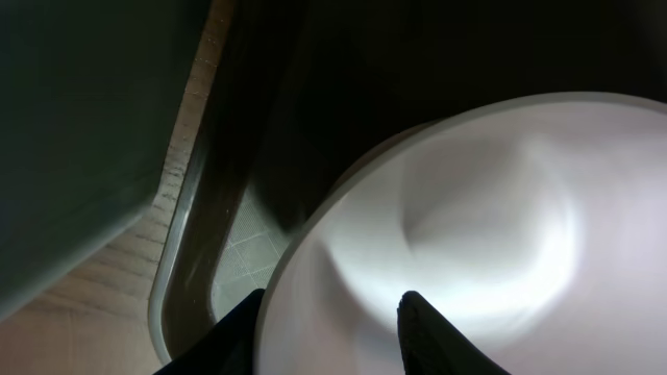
The depth at the white bowl at 469,240 is 0.108 m.
Along the camera's viewing axis, point 302,78 is 0.098 m out.
Point 300,228 and the white bowl at 469,240 sit about 0.055 m from each other.
The straight-line distance between point 368,144 and point 435,285 is 0.052 m.
Looking through the camera, point 435,285 is about 0.113 m away.
